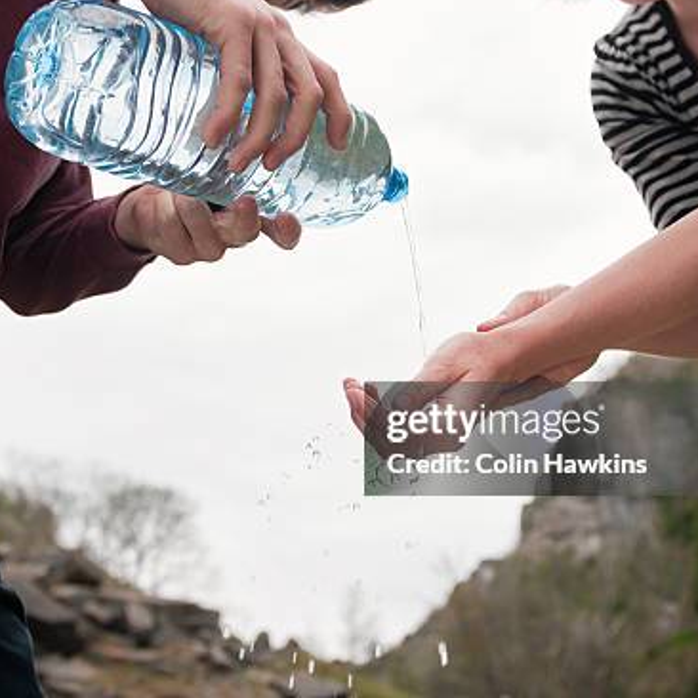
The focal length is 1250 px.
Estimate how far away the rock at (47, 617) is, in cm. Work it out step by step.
Edges: (8, 580), (82, 651)
Physical size: about 32.3 cm
Size in the image = sqrt((82 - 8)^2 + (651 - 580)^2) = 103 px
Depth = focal length * physical size / size in the image = 1250 * 32.3 / 103 = 392.0 cm
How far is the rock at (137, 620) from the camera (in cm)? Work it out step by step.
Edges: (139, 601), (139, 645)
Physical size: about 14.8 cm
Size in the image = 645 - 601 = 44 px
Depth = focal length * physical size / size in the image = 1250 * 14.8 / 44 = 420.5 cm
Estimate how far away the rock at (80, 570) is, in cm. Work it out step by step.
Edges: (48, 565), (107, 574)
Physical size: about 21.4 cm
Size in the image = sqrt((107 - 48)^2 + (574 - 565)^2) = 60 px
Depth = focal length * physical size / size in the image = 1250 * 21.4 / 60 = 445.8 cm
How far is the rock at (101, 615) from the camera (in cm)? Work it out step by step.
Edges: (83, 602), (117, 621)
Physical size: about 13.0 cm
Size in the image = sqrt((117 - 83)^2 + (621 - 602)^2) = 39 px
Depth = focal length * physical size / size in the image = 1250 * 13.0 / 39 = 416.7 cm
